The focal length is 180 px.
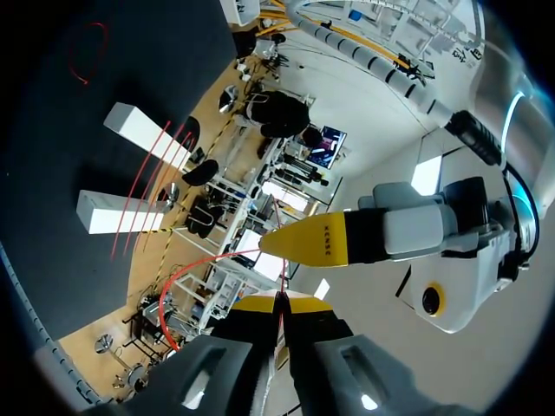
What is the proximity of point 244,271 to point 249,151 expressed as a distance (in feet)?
10.65

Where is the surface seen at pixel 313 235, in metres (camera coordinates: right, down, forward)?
(0.016, 0.012, 0.090)

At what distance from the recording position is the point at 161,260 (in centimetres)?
202.4

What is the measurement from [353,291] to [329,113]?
3197 mm

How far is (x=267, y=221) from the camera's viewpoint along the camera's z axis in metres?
3.20

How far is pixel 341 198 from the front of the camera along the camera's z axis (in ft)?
20.12

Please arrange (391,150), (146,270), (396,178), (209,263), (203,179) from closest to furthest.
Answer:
1. (203,179)
2. (146,270)
3. (396,178)
4. (391,150)
5. (209,263)

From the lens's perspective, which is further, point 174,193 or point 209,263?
point 209,263

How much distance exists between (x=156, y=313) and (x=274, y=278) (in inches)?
70.29

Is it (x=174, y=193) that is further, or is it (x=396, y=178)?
(x=396, y=178)

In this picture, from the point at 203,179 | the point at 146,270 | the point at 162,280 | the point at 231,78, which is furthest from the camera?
the point at 162,280

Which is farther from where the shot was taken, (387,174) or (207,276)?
(207,276)

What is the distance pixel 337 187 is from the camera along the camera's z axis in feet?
20.32

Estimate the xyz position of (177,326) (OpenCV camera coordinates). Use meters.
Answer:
(-1.592, 1.739, 2.039)

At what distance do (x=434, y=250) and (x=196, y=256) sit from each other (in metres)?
3.70

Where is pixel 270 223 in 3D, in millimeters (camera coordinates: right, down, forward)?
(-208, 194, 3205)

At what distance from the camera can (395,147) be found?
2.92 metres

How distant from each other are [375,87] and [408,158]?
4.484 ft

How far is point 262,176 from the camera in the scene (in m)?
1.99

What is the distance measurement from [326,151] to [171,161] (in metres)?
2.26

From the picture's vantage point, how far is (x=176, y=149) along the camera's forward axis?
425 millimetres

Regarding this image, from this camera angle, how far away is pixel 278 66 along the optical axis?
227.7cm

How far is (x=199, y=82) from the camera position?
0.45 m
